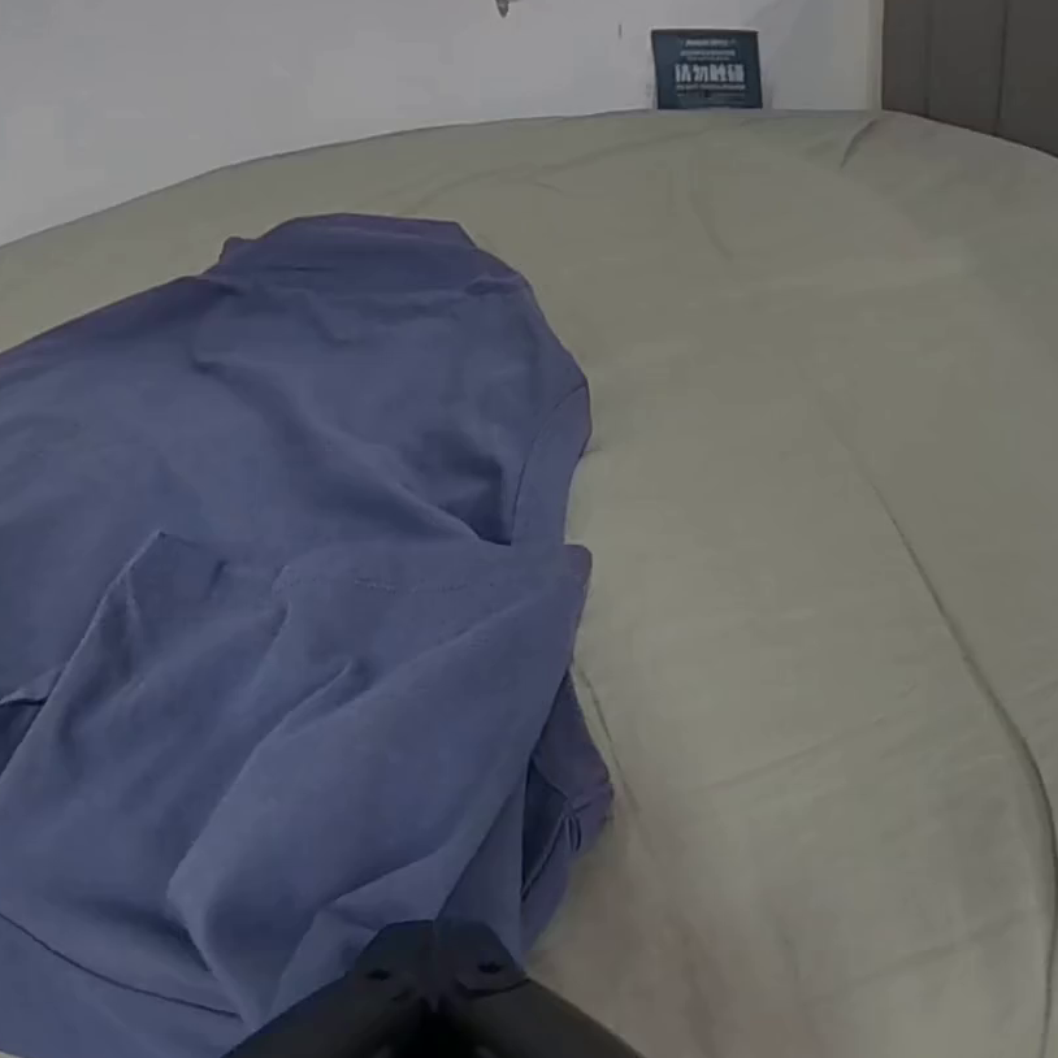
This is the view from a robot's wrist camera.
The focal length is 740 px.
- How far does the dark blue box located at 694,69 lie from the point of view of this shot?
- The dark blue box located at 694,69 sits about 87.8 cm away.
